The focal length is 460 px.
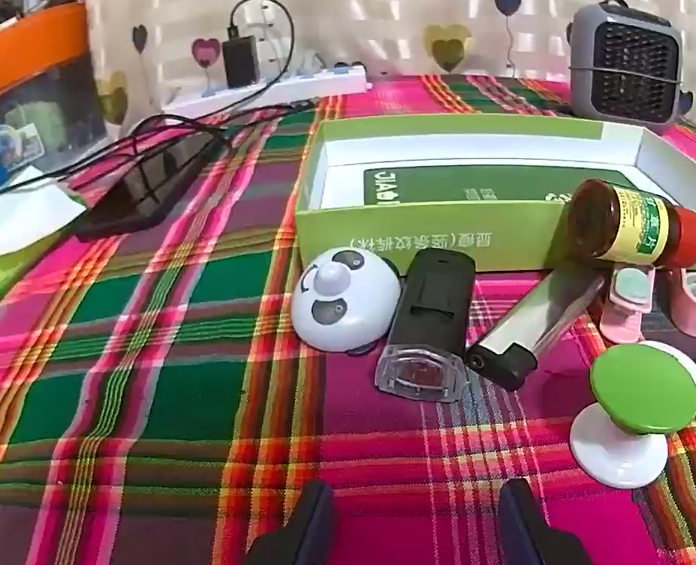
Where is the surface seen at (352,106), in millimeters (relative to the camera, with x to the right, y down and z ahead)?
(0, -189, 471)

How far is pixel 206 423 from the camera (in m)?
0.148

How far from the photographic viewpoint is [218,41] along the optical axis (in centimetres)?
58.8

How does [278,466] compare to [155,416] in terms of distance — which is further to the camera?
[155,416]

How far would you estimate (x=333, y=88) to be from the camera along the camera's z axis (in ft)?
1.735

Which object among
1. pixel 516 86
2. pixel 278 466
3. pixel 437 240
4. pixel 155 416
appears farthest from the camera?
pixel 516 86

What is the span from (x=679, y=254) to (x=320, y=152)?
0.213 m

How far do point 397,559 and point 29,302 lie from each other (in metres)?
0.259

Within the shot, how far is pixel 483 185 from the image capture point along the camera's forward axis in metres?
0.272

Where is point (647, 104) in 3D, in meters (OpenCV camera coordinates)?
(0.280, -0.192, 0.364)

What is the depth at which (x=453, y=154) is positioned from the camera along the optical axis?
310 mm

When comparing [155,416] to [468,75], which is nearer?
[155,416]

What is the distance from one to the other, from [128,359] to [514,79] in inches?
24.71

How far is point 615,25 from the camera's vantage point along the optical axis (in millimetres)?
334

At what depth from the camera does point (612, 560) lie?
0.090m

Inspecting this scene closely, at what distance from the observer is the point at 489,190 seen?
0.871ft

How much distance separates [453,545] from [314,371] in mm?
79

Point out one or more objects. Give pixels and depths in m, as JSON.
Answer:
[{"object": "green-topped knob", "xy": [632, 389], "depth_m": 0.103}]
